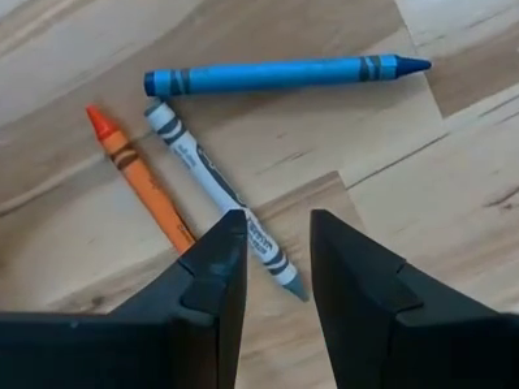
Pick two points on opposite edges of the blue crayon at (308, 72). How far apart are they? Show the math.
True span ≈ 9.3 cm
Endpoints: (144, 84), (430, 64)
Span in the image = √((430 − 144)² + (84 − 64)²) = 287 px
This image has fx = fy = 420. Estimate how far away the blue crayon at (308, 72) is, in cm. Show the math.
Depth = focal length × true span ÷ span in the image = 420 × 9.3 ÷ 287 = 13.6 cm
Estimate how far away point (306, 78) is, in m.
0.136
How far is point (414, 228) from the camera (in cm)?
15.5
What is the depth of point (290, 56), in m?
0.140
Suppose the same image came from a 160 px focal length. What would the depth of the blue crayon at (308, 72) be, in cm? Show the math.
Depth = focal length × true span ÷ span in the image = 160 × 9.3 ÷ 287 = 5.2 cm
